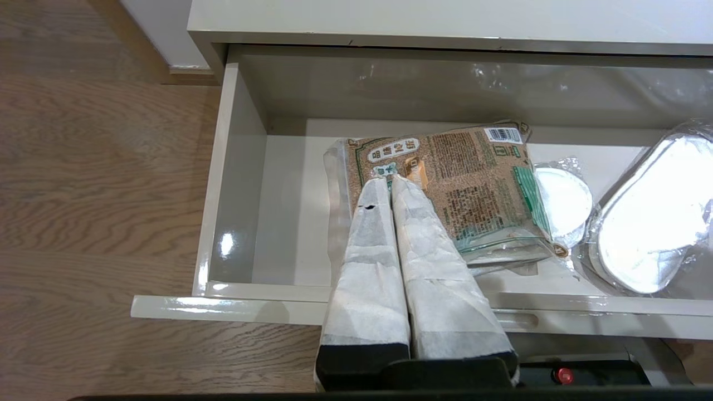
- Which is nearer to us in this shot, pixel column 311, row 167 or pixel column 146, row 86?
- Pixel column 311, row 167
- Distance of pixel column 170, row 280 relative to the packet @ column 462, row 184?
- 30.5 inches
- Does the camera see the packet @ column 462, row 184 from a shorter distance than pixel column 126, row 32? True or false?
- True
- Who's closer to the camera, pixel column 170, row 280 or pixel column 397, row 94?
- Pixel column 397, row 94
